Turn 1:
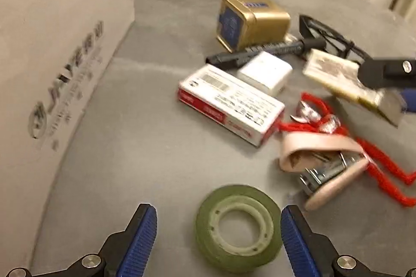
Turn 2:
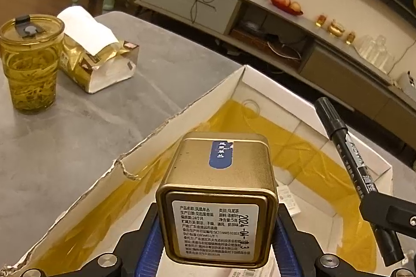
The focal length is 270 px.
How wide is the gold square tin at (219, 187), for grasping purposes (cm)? 4.6 centimeters.
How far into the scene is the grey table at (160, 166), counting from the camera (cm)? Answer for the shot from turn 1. 15.5 centimeters.
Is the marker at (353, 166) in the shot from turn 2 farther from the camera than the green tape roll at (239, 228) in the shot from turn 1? Yes.
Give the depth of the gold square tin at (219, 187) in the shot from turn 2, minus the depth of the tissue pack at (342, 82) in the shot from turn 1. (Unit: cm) -7.4 centimeters.
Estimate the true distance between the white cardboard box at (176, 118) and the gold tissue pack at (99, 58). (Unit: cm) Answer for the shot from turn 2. 21.8 centimeters.
